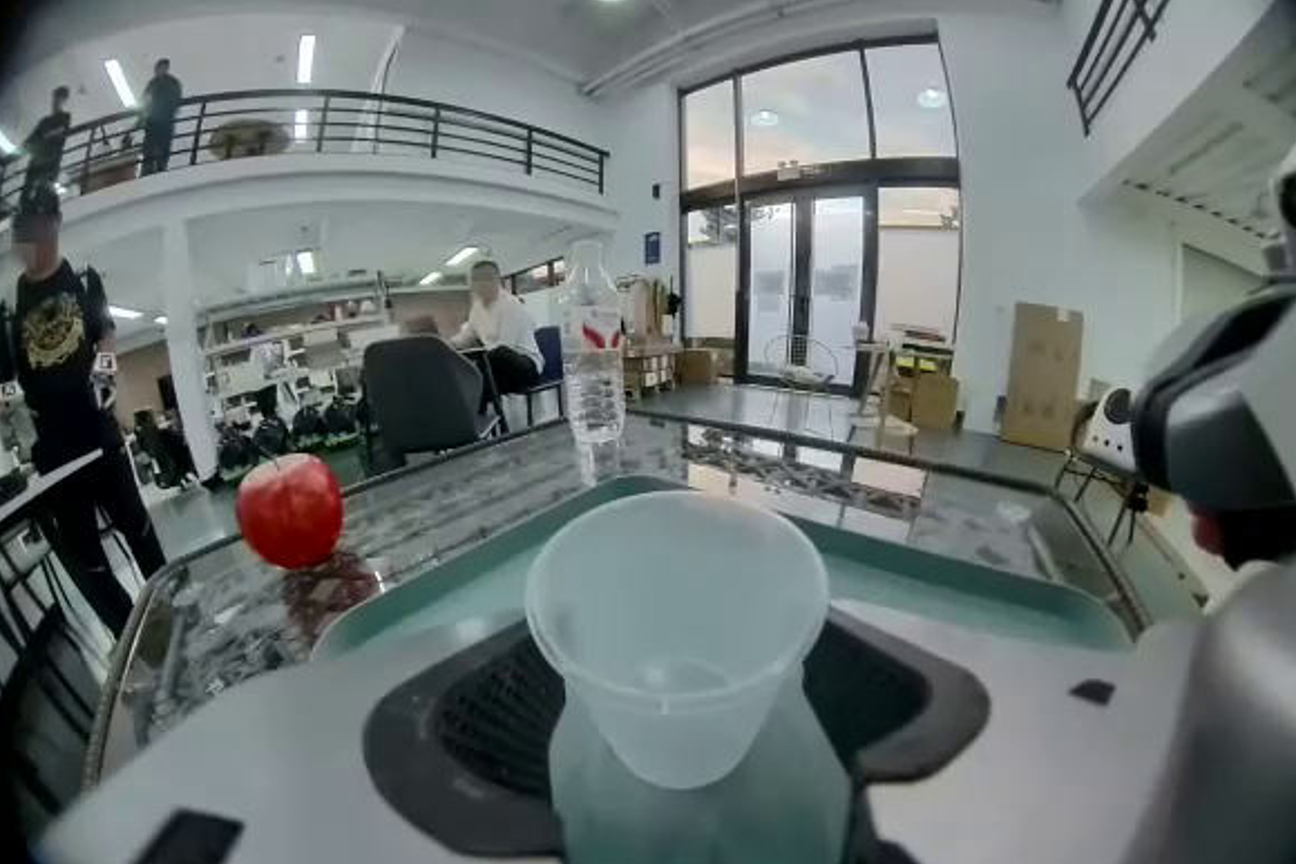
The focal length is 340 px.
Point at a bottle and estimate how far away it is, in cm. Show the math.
Position in the image: (593, 340)
Endpoints: (561, 343), (622, 341)
Span in pixels = √((622 − 561)² + (343 − 341)²) = 61 px
Actual span ≈ 6.7 cm
Depth = focal length × actual span / span in pixels = 340 × 6.7 / 61 = 37.3 cm
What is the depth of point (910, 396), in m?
2.827
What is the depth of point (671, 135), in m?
3.540
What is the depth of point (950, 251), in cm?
259.4
